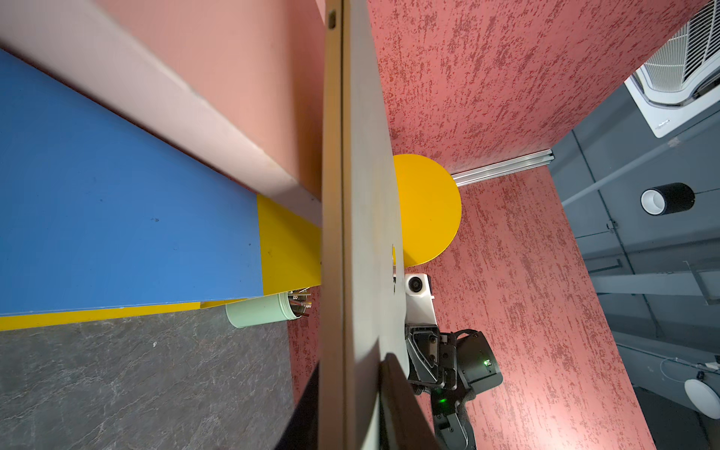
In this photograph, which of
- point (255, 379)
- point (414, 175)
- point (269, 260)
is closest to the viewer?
point (414, 175)

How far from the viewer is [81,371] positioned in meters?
0.323

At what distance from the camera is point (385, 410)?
6.8 centimetres

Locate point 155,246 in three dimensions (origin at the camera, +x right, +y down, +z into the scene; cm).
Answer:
(-24.2, 2.5, 30.3)

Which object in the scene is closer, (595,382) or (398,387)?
(398,387)

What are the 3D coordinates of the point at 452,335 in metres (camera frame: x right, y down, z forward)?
(0.132, 0.146, 0.353)

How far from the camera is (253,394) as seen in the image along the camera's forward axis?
0.619 metres

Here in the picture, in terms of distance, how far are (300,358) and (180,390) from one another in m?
0.470

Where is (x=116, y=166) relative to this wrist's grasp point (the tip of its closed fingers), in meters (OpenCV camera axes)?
(-0.265, -0.109, 0.182)

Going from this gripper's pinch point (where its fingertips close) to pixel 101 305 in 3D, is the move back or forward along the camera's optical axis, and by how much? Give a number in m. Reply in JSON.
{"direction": "forward", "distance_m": 0.144}

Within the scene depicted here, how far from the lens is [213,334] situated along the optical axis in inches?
21.14

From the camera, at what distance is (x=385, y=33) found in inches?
12.81

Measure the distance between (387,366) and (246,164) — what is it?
7.3 cm

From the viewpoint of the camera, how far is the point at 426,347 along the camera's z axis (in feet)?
1.068

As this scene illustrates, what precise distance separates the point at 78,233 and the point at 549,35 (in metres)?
0.619

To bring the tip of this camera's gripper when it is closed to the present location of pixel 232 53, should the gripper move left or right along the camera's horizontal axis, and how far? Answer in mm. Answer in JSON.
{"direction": "left", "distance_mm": 27}

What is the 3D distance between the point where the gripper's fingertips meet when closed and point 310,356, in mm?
871

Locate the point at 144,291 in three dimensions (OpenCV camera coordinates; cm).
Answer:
(-23.5, 7.1, 27.9)

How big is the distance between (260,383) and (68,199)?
1.929 feet

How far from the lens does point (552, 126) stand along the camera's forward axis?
2.119 ft

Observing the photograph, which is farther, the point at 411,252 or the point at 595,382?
the point at 595,382

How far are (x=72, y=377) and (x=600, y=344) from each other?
1.108m

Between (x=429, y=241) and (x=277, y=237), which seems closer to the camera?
(x=429, y=241)

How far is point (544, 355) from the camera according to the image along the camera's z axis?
72.3 centimetres

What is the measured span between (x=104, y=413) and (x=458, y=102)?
0.715 metres

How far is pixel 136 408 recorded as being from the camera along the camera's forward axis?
37.3cm

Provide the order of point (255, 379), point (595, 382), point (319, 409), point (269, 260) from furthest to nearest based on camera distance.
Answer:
point (595, 382) > point (255, 379) > point (269, 260) > point (319, 409)
